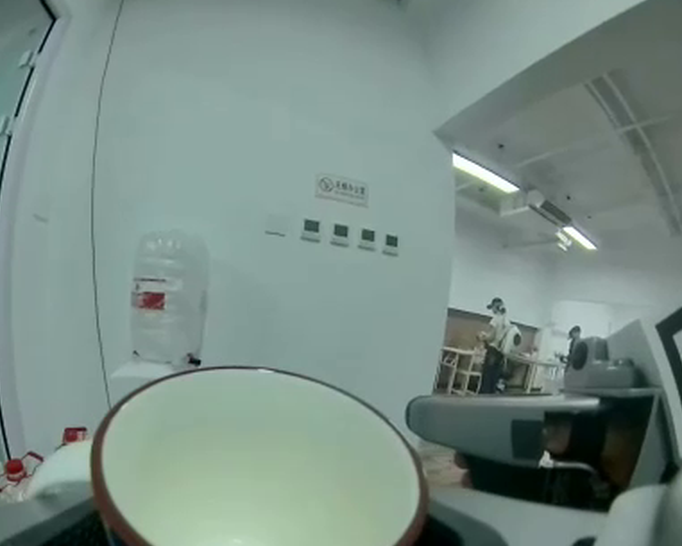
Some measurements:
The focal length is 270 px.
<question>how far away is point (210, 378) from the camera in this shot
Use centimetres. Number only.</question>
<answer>8.2</answer>
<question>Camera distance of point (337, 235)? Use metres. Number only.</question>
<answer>1.292</answer>
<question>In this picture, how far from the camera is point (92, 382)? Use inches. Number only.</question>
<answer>28.8</answer>
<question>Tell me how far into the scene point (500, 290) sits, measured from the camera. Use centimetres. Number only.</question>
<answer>475.0</answer>
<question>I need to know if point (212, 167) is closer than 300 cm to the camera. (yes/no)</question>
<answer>Yes</answer>
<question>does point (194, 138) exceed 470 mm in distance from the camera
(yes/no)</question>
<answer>Yes</answer>
